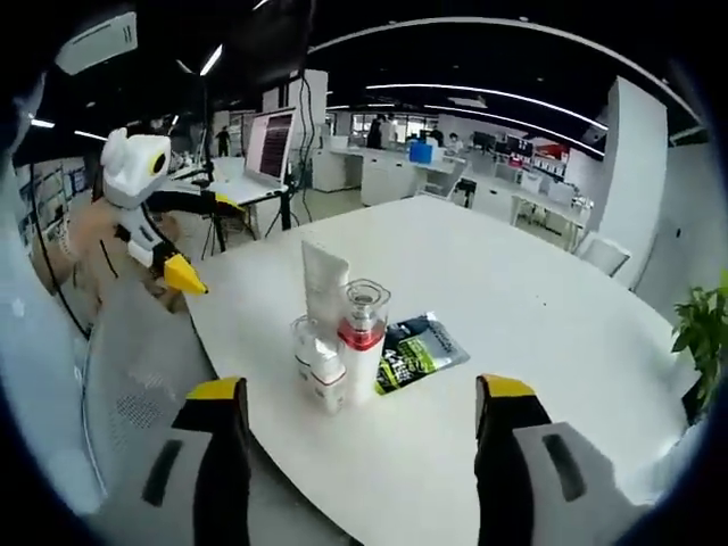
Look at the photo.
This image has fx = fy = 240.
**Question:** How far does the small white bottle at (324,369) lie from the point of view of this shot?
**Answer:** 204 millimeters

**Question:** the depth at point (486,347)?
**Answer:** 352 millimeters

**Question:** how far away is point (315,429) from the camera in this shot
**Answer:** 232 millimeters

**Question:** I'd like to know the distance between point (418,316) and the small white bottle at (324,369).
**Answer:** 245 millimeters

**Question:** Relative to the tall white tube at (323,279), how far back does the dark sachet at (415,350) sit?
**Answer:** 126 millimeters

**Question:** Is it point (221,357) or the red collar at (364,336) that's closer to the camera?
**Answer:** the red collar at (364,336)

